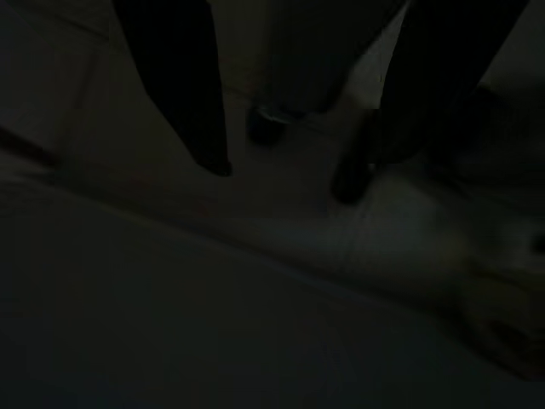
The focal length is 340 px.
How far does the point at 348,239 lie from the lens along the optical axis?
25.01 inches

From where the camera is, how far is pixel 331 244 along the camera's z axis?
63.2 cm

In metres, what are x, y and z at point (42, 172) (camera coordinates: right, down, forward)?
(-0.388, -0.064, 0.562)

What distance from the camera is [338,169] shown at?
0.623 metres

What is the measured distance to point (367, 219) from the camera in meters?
0.637

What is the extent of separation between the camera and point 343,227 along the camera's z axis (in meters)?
0.633

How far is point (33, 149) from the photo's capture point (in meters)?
0.527

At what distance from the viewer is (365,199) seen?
633 millimetres

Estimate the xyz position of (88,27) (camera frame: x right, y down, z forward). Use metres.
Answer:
(-0.315, -0.314, 0.572)

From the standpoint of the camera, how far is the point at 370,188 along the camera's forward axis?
24.89 inches

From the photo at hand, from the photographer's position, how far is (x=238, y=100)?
593 millimetres

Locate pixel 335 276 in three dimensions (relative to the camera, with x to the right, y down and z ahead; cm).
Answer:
(11.8, 12.5, 63.6)

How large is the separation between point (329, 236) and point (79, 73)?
1.723ft
